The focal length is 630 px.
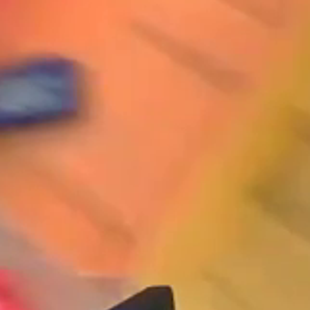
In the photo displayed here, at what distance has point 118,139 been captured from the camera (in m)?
0.377

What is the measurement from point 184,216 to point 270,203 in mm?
66

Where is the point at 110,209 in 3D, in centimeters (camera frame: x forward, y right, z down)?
(37.1, -2.3, 3.1)

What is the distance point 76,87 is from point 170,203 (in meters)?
0.089

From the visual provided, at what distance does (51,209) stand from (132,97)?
8.0 centimetres

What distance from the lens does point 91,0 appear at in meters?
0.401

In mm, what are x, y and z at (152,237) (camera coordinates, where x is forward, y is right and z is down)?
(357, 0, 47)

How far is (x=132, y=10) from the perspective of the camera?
0.389 meters

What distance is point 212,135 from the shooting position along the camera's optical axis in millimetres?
355

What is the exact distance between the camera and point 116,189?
1.219ft

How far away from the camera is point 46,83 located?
15.13 inches

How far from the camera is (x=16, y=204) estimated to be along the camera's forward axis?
39.4 centimetres

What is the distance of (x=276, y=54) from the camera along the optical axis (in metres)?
0.350

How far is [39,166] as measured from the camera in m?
0.393

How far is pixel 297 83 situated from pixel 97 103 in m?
0.128

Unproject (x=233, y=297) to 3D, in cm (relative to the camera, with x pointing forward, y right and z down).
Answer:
(33.4, 4.3, 7.7)
